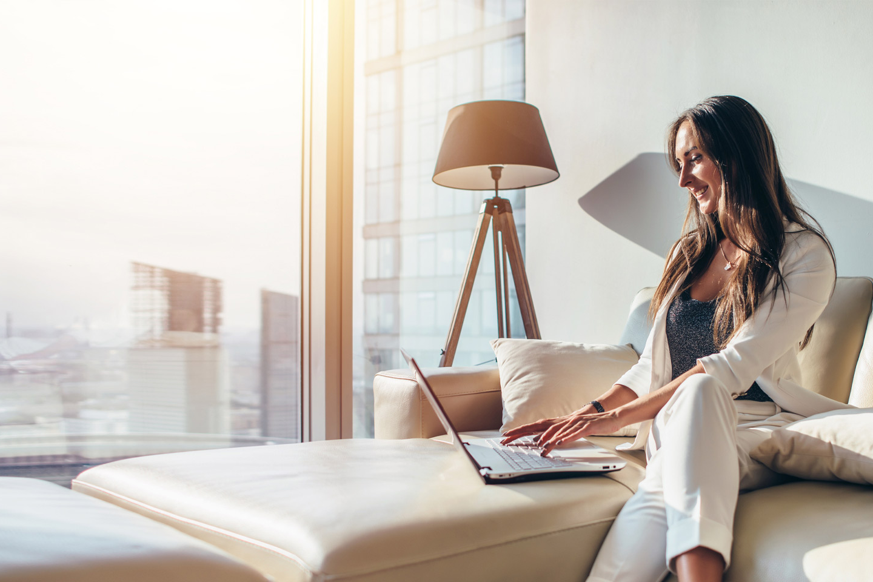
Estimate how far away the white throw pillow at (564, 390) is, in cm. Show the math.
Opposite edges: (499, 376), (637, 361)
Actual size ≈ 37.7 cm
Size in the image = sqrt((637 - 499)^2 + (376 - 361)^2) = 139 px
Focal length ≈ 660 px
Distance = focal length * actual size / size in the image = 660 * 37.7 / 139 = 179.0 cm
